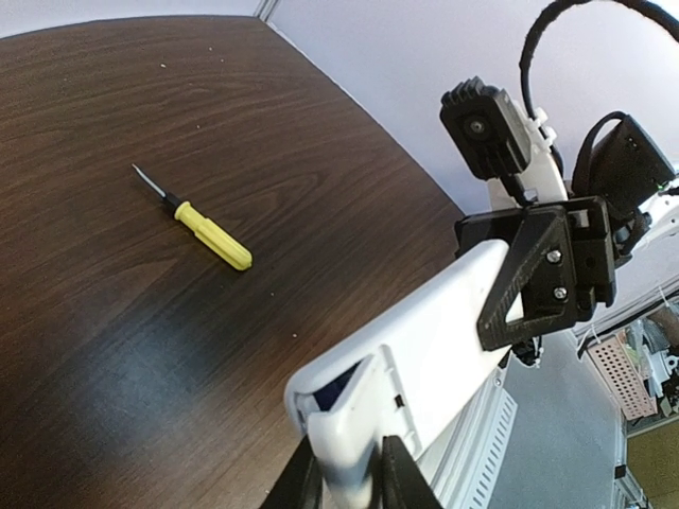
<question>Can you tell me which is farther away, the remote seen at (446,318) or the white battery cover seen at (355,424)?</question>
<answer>the remote</answer>
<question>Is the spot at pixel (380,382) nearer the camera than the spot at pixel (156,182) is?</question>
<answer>yes</answer>
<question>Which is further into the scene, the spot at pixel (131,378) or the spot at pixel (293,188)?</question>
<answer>the spot at pixel (293,188)</answer>
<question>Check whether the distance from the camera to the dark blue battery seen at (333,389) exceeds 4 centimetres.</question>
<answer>yes</answer>
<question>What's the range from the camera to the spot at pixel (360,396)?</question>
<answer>9.0 centimetres</answer>
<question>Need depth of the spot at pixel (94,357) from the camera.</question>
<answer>20.1 centimetres</answer>
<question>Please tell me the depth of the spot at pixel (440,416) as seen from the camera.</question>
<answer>12.5 centimetres</answer>
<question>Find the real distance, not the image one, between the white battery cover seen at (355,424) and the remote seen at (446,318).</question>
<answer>5.9 centimetres</answer>
